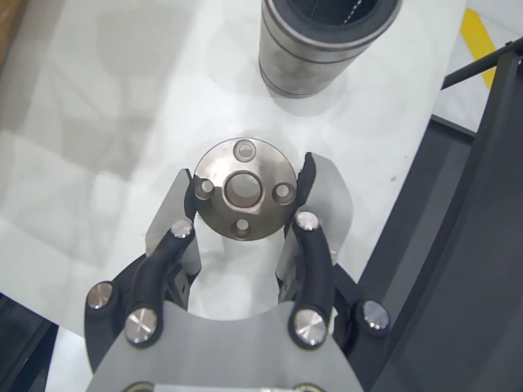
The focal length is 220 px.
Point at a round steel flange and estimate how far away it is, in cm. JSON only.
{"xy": [246, 190], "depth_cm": 11.3}
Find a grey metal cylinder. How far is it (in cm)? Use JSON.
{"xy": [330, 13], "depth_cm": 10.8}
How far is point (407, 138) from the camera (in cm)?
13.9
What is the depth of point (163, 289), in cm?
7.1
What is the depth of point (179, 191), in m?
0.109
